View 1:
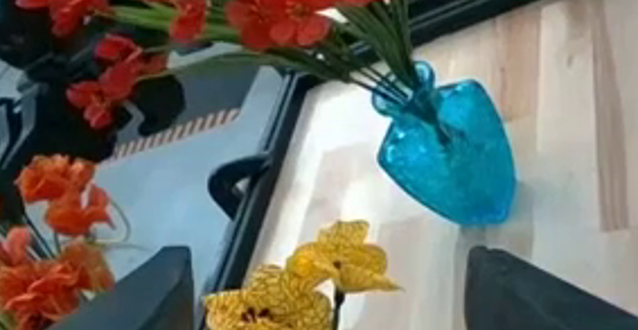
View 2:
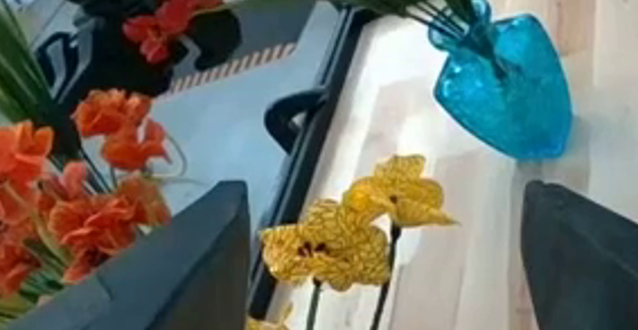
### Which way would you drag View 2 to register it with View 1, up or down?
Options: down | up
down

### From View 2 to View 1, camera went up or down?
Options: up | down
up

